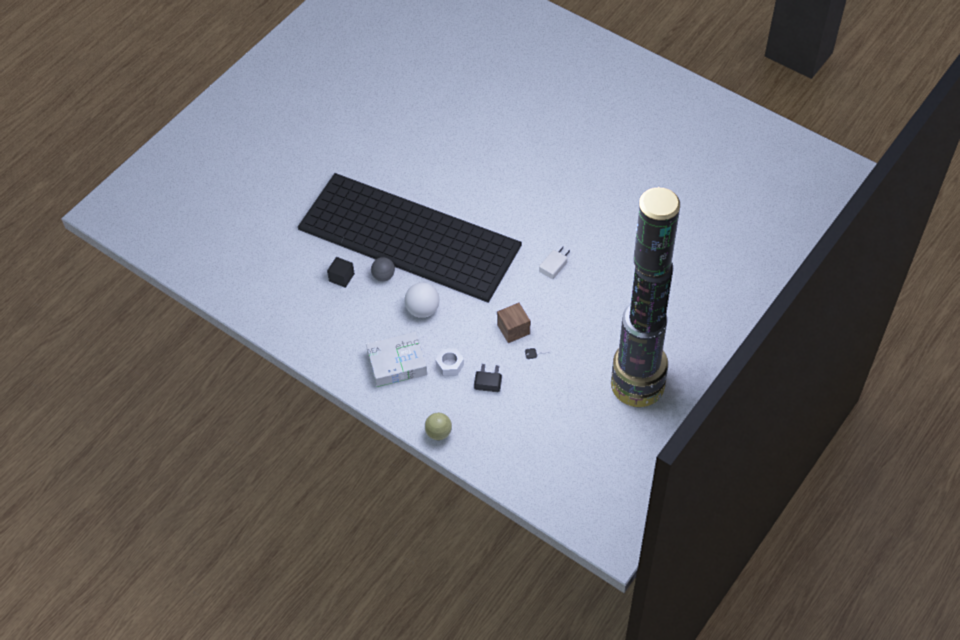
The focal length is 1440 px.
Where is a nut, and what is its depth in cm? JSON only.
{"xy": [451, 368], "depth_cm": 225.4}
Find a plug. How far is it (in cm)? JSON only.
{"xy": [553, 263], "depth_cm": 236.7}
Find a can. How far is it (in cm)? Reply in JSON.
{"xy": [639, 349], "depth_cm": 210.8}
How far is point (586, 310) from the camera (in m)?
2.335
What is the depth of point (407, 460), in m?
2.990
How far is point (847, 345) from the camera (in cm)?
246.9
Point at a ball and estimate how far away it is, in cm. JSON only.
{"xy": [382, 269], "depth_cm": 234.5}
